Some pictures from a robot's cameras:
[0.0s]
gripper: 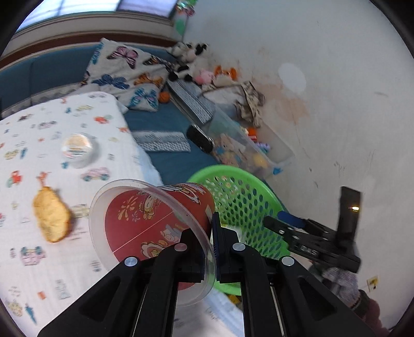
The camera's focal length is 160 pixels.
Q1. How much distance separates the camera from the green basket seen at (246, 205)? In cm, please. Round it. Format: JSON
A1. {"estimate_cm": 41}

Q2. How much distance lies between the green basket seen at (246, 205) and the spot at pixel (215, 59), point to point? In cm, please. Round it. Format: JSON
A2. {"estimate_cm": 111}

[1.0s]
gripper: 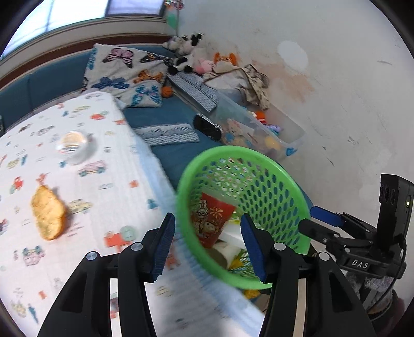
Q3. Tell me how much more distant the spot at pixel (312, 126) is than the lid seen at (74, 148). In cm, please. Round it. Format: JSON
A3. {"estimate_cm": 46}

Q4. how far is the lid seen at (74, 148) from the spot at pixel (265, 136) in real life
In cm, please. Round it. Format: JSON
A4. {"estimate_cm": 62}

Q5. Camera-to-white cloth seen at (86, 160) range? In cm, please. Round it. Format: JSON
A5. {"estimate_cm": 21}

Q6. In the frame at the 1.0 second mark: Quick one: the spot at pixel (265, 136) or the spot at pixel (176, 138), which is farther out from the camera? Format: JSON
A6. {"estimate": "spot at pixel (176, 138)"}

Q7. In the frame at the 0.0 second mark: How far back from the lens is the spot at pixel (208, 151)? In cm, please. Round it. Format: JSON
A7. {"estimate_cm": 83}

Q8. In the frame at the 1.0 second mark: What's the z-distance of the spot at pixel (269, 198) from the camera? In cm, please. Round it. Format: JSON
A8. {"estimate_cm": 37}

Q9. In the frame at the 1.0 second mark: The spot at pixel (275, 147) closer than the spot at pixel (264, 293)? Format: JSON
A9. {"estimate": false}

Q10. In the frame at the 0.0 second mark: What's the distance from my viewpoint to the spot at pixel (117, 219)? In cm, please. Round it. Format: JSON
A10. {"estimate_cm": 12}

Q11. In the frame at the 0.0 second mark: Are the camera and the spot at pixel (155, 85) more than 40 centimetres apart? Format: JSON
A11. {"estimate": true}

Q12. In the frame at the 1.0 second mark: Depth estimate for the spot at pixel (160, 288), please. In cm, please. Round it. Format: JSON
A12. {"estimate_cm": 14}

